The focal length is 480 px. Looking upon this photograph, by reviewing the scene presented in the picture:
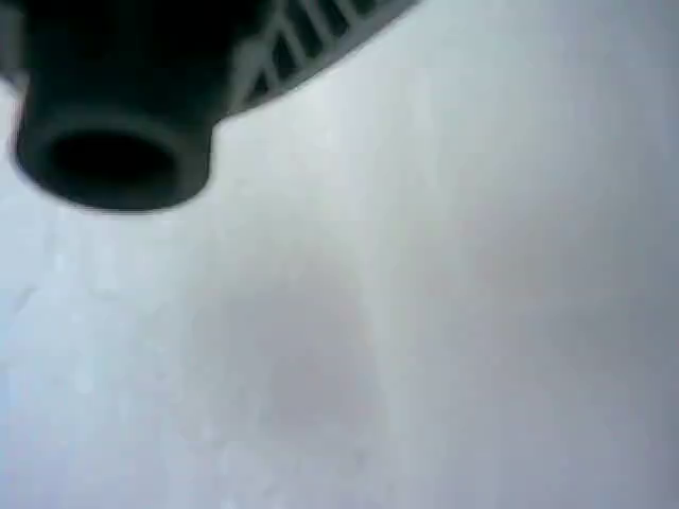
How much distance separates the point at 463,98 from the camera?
0.647 feet

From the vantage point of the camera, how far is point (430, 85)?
0.646 feet

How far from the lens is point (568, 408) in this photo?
207 millimetres

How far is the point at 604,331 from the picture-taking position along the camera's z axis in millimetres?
203

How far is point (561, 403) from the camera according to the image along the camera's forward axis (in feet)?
0.680
